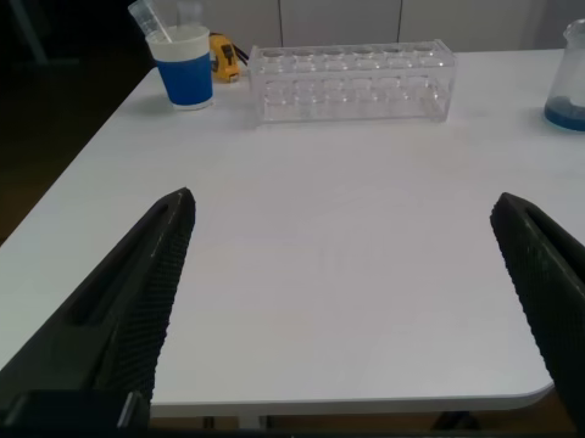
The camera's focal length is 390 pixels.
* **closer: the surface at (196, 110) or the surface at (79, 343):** the surface at (79, 343)
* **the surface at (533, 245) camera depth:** 94mm
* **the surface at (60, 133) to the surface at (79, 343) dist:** 2486mm
